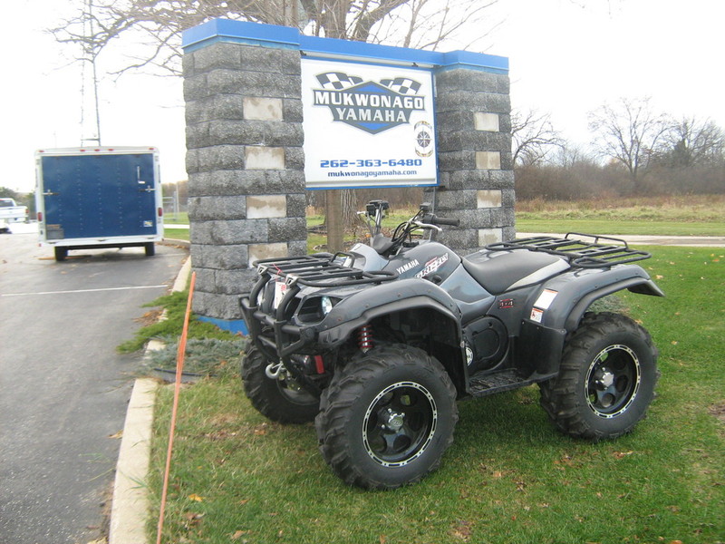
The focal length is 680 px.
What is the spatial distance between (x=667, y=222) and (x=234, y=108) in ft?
79.3

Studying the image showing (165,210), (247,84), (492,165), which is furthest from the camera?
(165,210)

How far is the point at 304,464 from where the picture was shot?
4.45 metres

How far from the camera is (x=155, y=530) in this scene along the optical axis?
369 centimetres

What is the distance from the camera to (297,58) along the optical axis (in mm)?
7617

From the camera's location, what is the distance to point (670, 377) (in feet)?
19.3

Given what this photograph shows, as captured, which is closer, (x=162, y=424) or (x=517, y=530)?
(x=517, y=530)

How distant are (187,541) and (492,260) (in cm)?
278

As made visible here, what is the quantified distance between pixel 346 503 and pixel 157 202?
12.7 metres

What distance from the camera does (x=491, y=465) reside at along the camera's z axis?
4367 mm

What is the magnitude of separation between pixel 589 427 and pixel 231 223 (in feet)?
14.1

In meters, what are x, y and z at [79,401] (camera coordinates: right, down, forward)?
(-2.45, 1.12, 5.88)

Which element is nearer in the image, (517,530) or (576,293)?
(517,530)

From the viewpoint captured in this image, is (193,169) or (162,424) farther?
(193,169)

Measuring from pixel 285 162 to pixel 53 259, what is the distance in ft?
32.9

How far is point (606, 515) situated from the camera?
3695mm

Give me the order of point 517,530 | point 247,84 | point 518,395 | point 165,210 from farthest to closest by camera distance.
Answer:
1. point 165,210
2. point 247,84
3. point 518,395
4. point 517,530

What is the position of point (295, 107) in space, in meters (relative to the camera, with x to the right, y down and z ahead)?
(-0.75, -1.85, 7.62)

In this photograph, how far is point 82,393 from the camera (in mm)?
6082

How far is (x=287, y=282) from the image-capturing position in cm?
405

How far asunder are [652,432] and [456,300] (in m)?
1.71

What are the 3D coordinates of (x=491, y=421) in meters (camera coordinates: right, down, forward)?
(0.97, 1.12, 5.12)

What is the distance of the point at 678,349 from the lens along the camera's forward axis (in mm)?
6633
